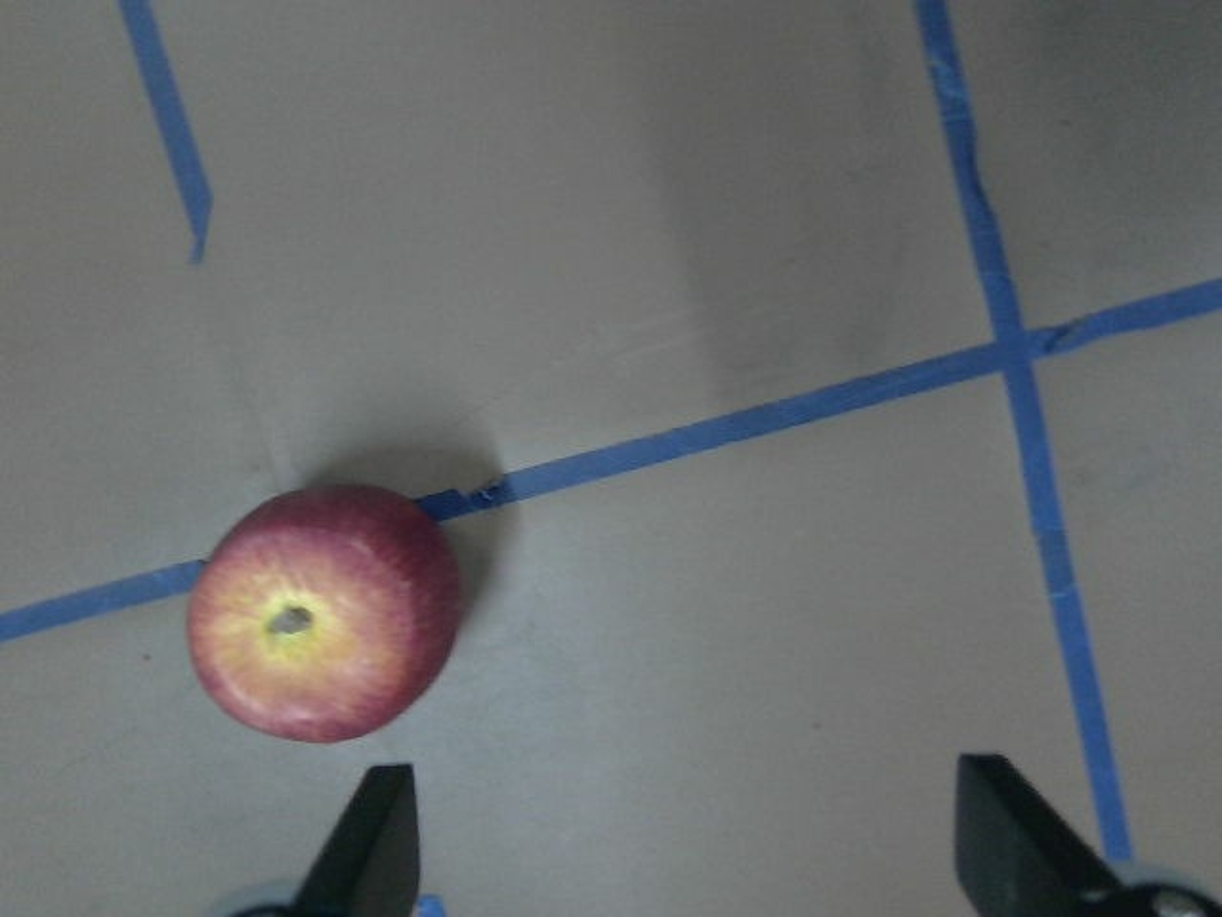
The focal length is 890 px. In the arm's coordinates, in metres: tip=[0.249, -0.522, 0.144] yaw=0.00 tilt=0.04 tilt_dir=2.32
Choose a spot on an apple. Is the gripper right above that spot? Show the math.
Apple: at (325, 612)
Going straight down, the gripper lands at: (662, 593)
Gap right in the image ~ -0.093 m
Gap up in the image ~ 0.011 m, after correcting for the viewing angle (in raw pixels, the point is below the landing spot)
Image right, in the arm's axes = (cos(yaw), sin(yaw)) = (cos(0.00), sin(0.00)) = (1.000, 0.000)
Image up, in the arm's axes = (-sin(yaw), cos(yaw)) = (0.000, 1.000)
Move = gap right * image right + gap up * image up = -0.093 * (1.000, 0.000) + 0.011 * (0.000, 1.000) = (-0.093, 0.011) m
New position = tip + move = (0.249, -0.522) + (-0.093, 0.011) = (0.156, -0.511) m
Distance to move = sqrt((-0.093)**2 + 0.011**2) = 0.094 m
Lined up (within 0.02 m)? 0.094 >= 0.02, so no
